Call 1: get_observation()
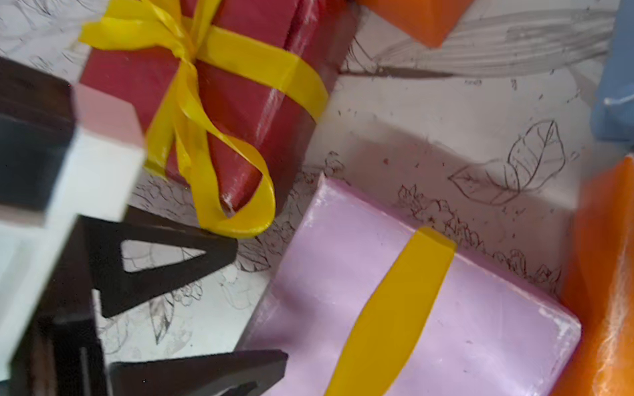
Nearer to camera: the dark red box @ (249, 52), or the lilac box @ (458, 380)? The lilac box, it seems.
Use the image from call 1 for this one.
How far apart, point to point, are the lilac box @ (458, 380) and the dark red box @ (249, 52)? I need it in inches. 7.4 in or so.
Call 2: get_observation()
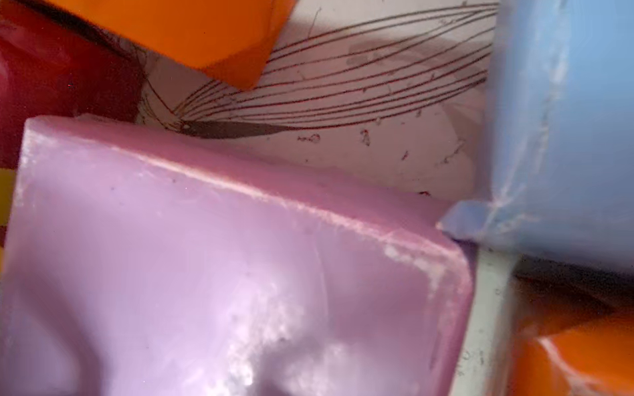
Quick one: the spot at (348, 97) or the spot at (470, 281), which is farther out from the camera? Farther: the spot at (348, 97)
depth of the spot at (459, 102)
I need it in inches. Around 6.5 in.
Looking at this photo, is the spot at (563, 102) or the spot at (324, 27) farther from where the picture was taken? The spot at (324, 27) is further away.
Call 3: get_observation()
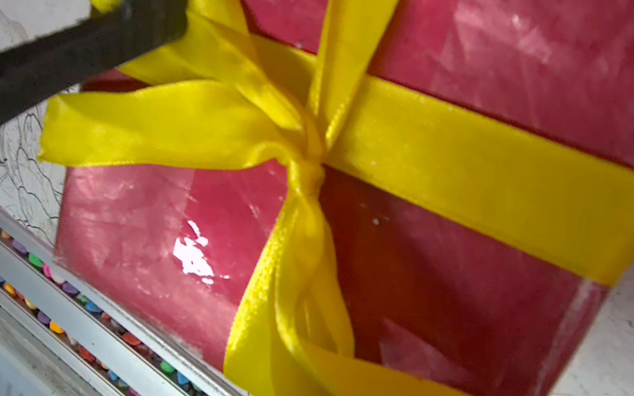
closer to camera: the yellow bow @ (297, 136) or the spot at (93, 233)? The yellow bow @ (297, 136) is nearer the lens.
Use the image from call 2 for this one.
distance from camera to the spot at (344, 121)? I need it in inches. Somewhere near 7.1 in.
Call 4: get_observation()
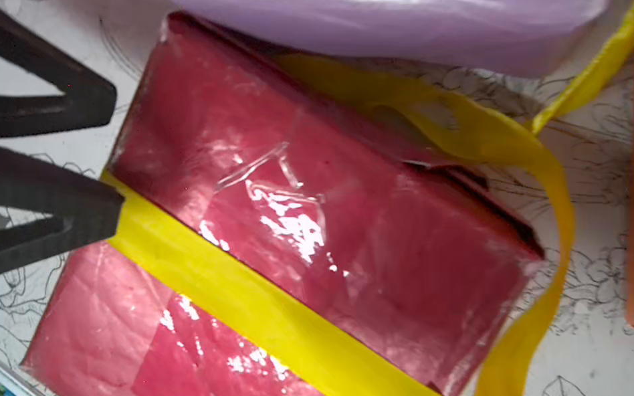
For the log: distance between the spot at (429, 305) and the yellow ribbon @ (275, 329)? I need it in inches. I get 1.9 in.
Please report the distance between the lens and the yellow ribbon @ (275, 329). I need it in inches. It's roughly 5.6 in from the lens.
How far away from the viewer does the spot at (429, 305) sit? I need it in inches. Depth: 5.2 in.
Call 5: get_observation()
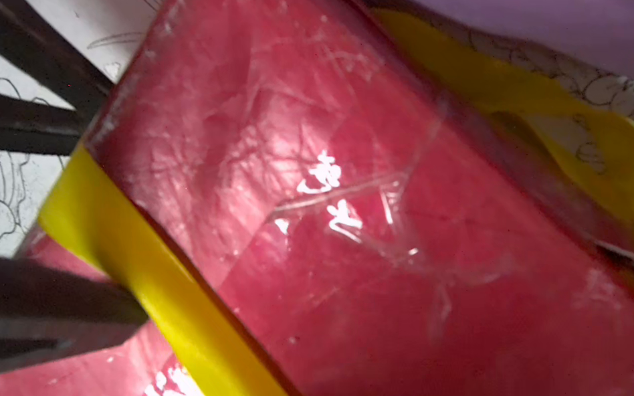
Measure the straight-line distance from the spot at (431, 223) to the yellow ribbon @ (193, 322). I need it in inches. Around 1.9 in.
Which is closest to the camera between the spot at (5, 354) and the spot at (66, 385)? The spot at (5, 354) is the nearer one.
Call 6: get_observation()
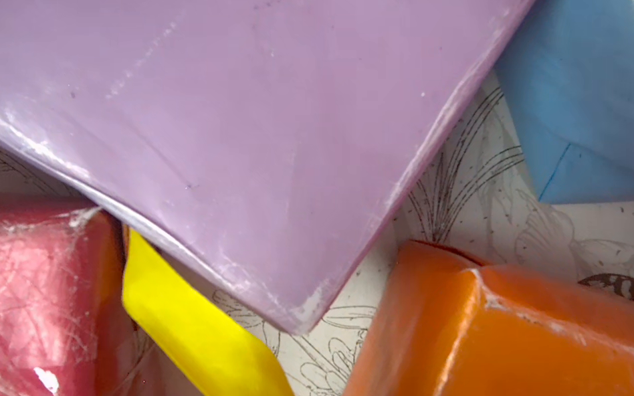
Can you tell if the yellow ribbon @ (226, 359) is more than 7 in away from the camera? nope
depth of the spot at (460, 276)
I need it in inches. 5.2 in, roughly.
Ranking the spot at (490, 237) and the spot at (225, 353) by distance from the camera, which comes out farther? That's the spot at (490, 237).
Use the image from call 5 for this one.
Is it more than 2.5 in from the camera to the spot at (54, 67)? yep
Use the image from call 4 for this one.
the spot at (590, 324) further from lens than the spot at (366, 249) yep
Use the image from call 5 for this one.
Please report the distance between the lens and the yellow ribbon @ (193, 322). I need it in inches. Around 3.5 in.
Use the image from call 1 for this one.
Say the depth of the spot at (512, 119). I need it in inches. Depth: 11.0 in.
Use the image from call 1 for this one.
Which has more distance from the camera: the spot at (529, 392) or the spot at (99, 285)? The spot at (99, 285) is the more distant one.
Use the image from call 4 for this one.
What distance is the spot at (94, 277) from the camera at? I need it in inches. Roughly 6.0 in.
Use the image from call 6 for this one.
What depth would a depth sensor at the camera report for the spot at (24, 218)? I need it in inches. The camera is 4.7 in from the spot at (24, 218).
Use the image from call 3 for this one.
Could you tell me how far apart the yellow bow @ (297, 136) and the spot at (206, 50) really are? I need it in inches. I get 1.2 in.
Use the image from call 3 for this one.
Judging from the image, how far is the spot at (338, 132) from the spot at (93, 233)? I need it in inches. Somewhere around 3.2 in.
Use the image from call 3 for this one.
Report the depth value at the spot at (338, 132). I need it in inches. 3.8 in or so.
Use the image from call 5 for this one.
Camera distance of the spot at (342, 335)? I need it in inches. 3.3 in.
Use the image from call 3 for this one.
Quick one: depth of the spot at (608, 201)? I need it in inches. 3.2 in or so.
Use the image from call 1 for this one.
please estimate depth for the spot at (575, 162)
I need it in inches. 10.5 in or so.
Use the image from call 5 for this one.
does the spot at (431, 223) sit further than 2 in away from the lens yep
